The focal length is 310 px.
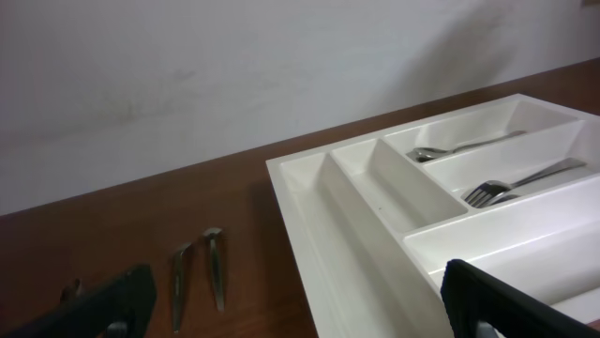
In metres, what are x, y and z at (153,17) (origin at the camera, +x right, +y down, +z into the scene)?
(-0.243, -0.250, 0.494)

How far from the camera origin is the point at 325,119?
64.3 cm

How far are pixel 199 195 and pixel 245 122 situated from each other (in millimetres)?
180

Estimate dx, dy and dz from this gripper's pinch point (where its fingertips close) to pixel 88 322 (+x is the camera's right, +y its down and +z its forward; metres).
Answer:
(-0.046, 0.000, -0.029)

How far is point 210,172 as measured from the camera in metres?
0.57

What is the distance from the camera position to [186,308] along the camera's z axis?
30.9 centimetres

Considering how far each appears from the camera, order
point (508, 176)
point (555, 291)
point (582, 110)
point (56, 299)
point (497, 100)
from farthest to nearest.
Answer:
point (582, 110) → point (497, 100) → point (508, 176) → point (56, 299) → point (555, 291)

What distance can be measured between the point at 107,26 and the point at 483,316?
1.984ft

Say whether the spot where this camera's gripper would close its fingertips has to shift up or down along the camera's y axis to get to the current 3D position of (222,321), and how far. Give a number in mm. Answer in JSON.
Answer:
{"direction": "down", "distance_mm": 111}

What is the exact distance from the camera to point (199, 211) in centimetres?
46.0

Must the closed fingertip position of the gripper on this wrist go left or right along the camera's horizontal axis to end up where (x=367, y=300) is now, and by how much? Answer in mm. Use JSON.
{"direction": "right", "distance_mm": 63}

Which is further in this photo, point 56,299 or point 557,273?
point 56,299

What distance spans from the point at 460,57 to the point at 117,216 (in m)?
0.74

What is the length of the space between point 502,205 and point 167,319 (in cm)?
34.4

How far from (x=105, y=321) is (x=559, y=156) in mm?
528

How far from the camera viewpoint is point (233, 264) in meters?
0.35

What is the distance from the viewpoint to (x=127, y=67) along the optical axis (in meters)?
0.52

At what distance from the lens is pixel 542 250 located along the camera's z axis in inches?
11.40

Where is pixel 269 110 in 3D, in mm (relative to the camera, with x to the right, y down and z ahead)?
(-63, -118, 606)

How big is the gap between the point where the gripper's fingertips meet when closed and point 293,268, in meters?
0.25

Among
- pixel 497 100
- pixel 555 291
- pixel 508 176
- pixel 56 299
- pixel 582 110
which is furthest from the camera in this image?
pixel 582 110

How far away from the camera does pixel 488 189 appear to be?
0.37 meters

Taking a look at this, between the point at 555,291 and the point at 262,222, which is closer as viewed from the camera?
the point at 555,291

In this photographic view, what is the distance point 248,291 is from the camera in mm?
314

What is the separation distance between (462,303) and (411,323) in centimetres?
19.9

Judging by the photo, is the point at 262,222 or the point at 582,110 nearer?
the point at 262,222

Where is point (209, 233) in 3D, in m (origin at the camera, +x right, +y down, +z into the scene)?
(-0.122, 0.084, 0.403)
